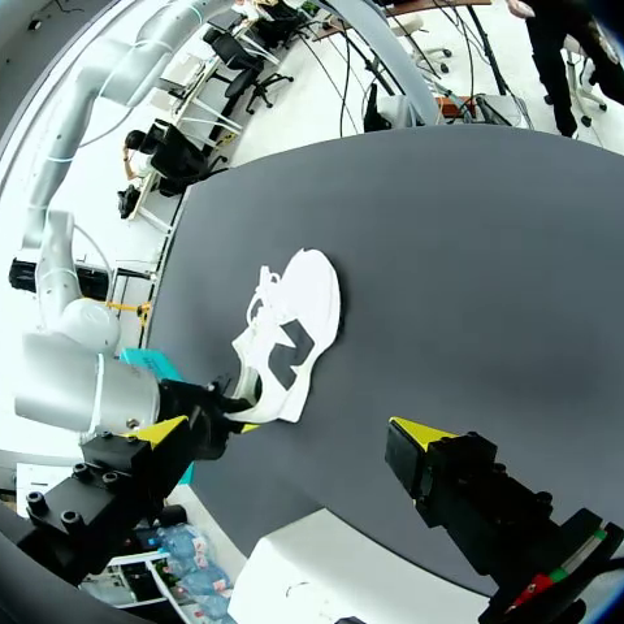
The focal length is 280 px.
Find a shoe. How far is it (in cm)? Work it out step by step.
Position in the image: (294, 312)
Edge pixels: (251, 423), (318, 251)
Span in pixels = √((318 − 251)² + (423 − 251)²) = 185 px
Physical span ≈ 30.8 cm
Distance = focal length × physical span / span in pixels = 280 × 30.8 / 185 = 46.6 cm
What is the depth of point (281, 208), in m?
0.578
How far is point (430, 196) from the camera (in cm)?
34.3
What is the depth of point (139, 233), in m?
2.775
